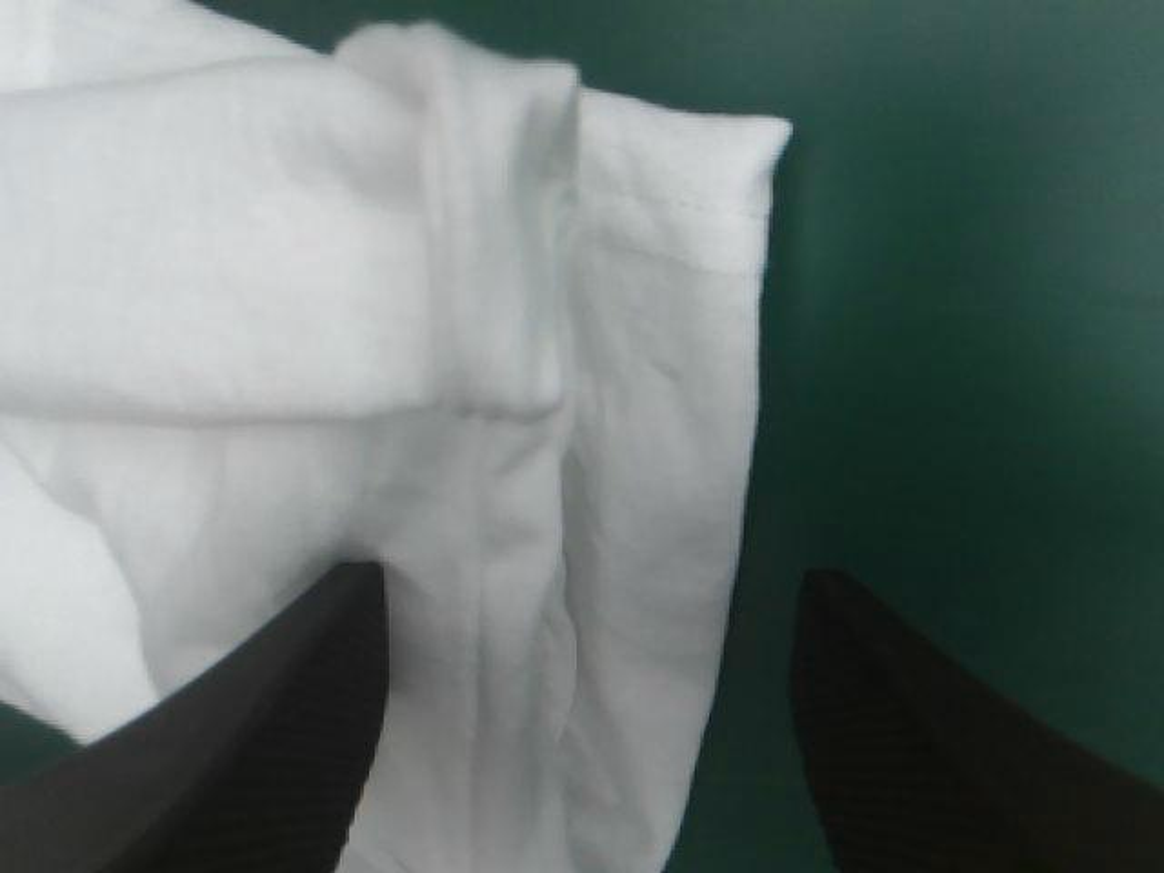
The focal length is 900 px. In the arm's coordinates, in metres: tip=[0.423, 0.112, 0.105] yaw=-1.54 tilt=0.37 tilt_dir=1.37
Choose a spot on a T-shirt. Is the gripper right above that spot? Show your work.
T-shirt: at (273, 271)
Going straight down, the gripper lands at: (628, 576)
Gap right in the picture ≈ -0.033 m
Gap up in the picture ≈ 0.049 m
Picture right, in the arm's axes = (cos(yaw), sin(yaw)) = (cos(-1.54), sin(-1.54)) = (0.031, -1.000)
Picture up, in the arm's axes = (-sin(yaw), cos(yaw)) = (1.000, 0.031)
Move = gap right * picture right + gap up * picture up = -0.033 * (0.031, -1.000) + 0.049 * (1.000, 0.031) = (0.048, 0.035) m
Goal = tip + move = (0.423, 0.112) + (0.048, 0.035) = (0.471, 0.147) m
Distance to move = sqrt(0.048^2 + 0.035^2) = 0.059 m
Lined up (within 0.02 m)? 0.059 >= 0.02, so no
